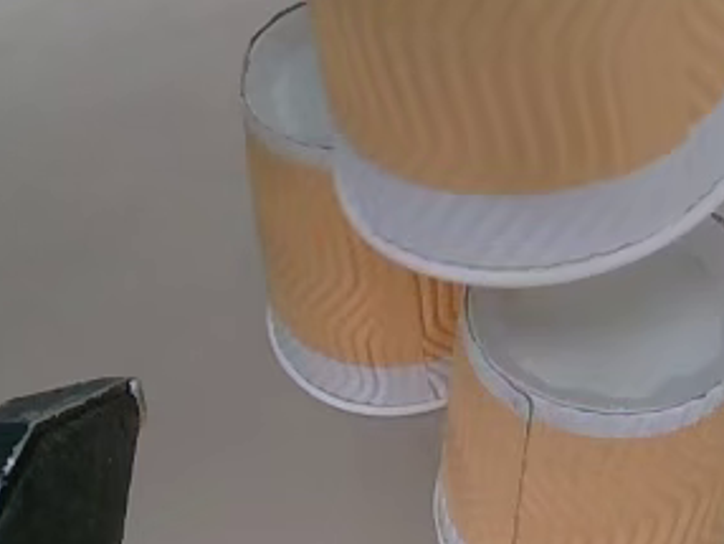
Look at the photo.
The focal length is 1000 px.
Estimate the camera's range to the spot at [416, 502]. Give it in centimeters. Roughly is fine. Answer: 24 centimeters
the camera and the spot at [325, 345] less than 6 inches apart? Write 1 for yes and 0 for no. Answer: 0
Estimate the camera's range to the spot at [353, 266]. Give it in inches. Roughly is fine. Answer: 9 inches
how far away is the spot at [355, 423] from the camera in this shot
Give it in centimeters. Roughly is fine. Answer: 25 centimeters
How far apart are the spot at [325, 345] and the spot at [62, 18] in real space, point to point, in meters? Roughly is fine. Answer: 0.21 meters
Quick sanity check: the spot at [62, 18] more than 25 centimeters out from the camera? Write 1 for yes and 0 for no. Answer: 1
